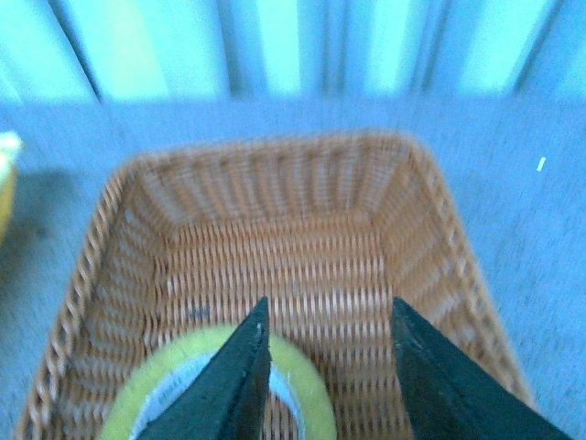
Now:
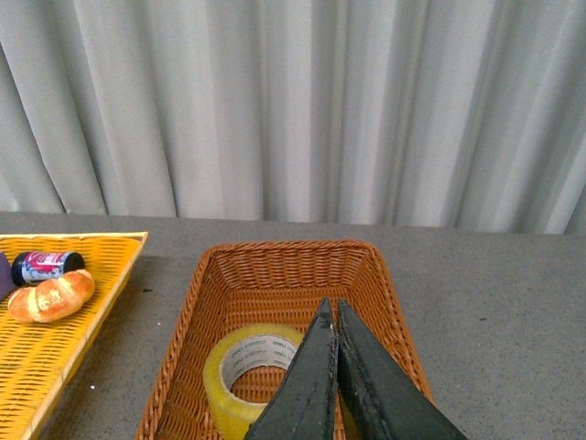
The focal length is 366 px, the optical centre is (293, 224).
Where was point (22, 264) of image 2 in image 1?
out of view
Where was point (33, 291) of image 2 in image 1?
out of view
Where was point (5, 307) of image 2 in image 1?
out of view
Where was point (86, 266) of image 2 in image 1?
out of view
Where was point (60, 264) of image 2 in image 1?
out of view
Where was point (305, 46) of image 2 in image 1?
out of view
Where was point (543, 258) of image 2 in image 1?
out of view
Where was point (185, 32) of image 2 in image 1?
out of view
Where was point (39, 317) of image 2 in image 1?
out of view
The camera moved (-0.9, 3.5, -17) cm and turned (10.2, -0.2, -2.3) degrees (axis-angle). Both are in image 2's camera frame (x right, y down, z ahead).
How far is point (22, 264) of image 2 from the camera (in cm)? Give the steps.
Match in image 1: out of view, so can't triangulate
Depth by eye ≈ 50.5 cm
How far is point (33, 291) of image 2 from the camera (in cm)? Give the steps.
Match in image 1: out of view, so can't triangulate
Depth by eye ≈ 44.8 cm
